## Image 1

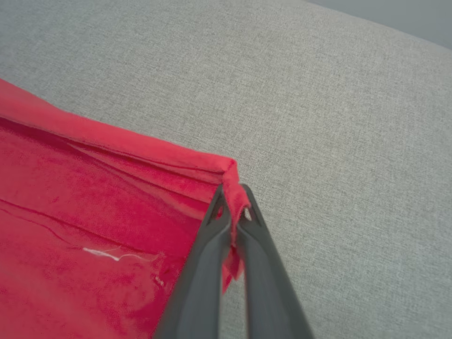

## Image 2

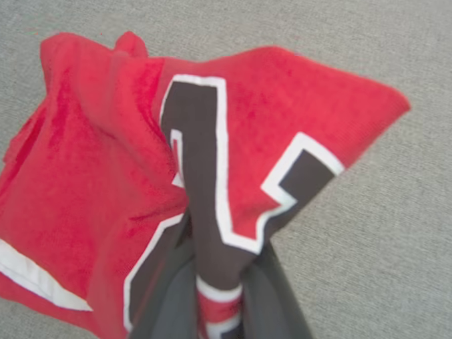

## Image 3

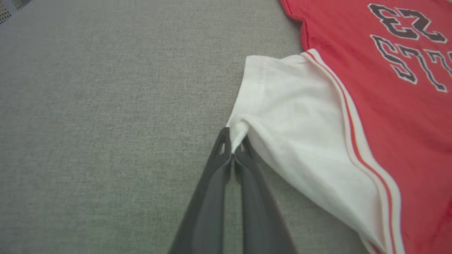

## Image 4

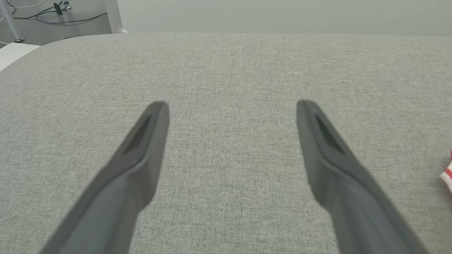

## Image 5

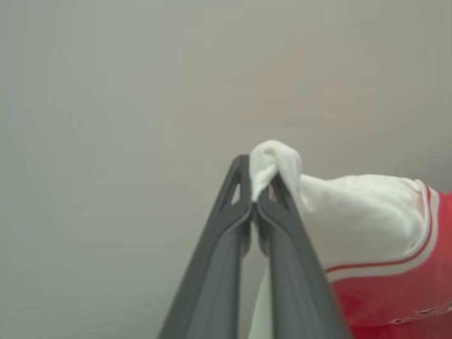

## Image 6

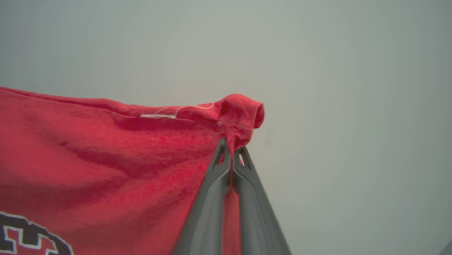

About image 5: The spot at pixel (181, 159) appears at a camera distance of 40.6 cm.
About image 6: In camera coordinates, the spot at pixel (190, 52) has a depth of 30.6 cm.
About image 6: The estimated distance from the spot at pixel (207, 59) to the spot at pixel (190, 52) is 3.2 cm.
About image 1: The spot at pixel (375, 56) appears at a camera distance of 25.0 cm.
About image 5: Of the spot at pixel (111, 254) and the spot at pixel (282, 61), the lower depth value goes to the spot at pixel (282, 61).
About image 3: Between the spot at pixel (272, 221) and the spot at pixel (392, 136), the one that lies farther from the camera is the spot at pixel (392, 136).
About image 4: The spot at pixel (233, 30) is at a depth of 68.6 cm.
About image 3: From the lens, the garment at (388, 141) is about 12.6 cm away.
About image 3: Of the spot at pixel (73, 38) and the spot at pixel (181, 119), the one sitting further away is the spot at pixel (73, 38).
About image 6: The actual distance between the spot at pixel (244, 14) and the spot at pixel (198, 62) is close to 10.9 cm.
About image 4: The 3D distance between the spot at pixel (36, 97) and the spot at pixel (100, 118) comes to 9.6 cm.
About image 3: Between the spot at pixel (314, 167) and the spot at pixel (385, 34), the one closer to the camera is the spot at pixel (314, 167).
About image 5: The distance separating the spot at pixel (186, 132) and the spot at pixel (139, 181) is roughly 8.9 cm.
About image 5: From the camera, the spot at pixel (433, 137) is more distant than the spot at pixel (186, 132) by 7.5 cm.
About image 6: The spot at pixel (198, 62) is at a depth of 30.6 cm.
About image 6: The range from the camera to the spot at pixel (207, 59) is 30.3 cm.
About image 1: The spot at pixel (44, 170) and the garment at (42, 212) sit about 3.3 cm from each other.
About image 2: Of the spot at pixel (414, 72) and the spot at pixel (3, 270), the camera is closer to the spot at pixel (3, 270).
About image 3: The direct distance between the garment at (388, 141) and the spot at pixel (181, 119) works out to 15.9 cm.
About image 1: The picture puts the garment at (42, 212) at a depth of 16.9 cm.
